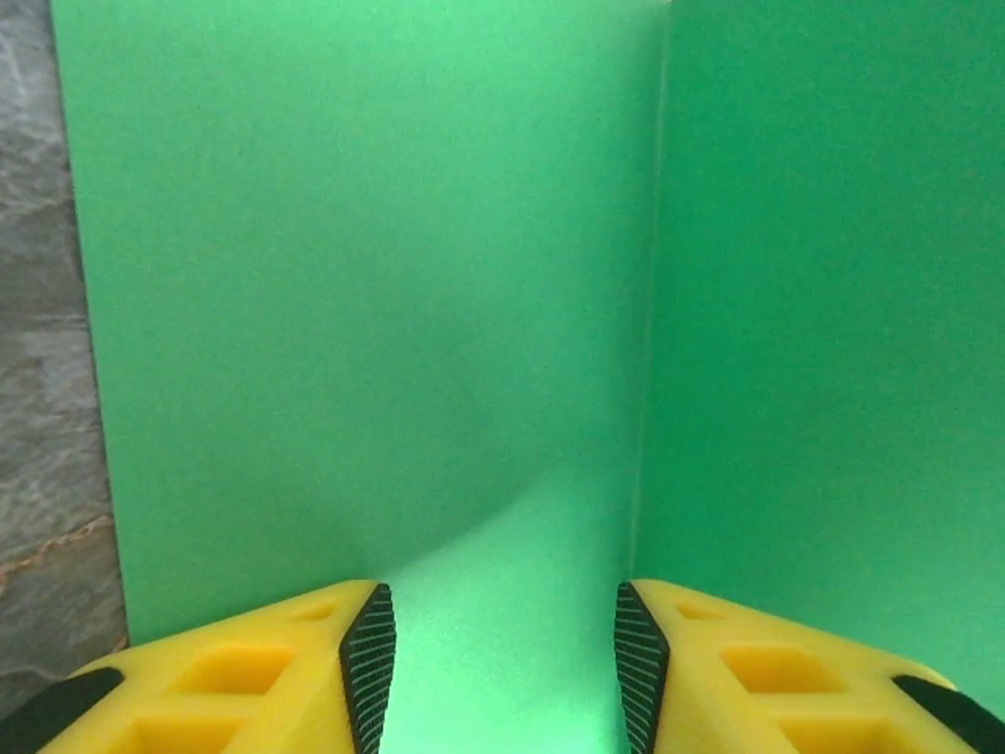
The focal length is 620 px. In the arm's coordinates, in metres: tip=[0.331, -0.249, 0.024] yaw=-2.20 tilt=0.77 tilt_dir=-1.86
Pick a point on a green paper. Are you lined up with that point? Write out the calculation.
Green paper: pixel (825, 439)
Where the gripper would land if it went straight down: (468, 585)
Offset right in the picture ≈ 0.032 m
Offset up in the picture ≈ 0.026 m
Picture right, in the arm's axes = (cos(yaw), sin(yaw)) = (cos(-2.20), sin(-2.20)) = (-0.589, -0.808)
Picture up, in the arm's axes = (-sin(yaw), cos(yaw)) = (0.808, -0.589)
Move = offset right · picture right + offset up · picture up = 0.032 · (-0.589, -0.808) + 0.026 · (0.808, -0.589) = (0.002, -0.041) m
Target = tip + move = (0.331, -0.249) + (0.002, -0.041) = (0.333, -0.290) m
Distance to move = √(0.002² + (-0.041)²) = 0.041 m
Lined up (within 0.02 m)? 0.041 ≥ 0.02, so no
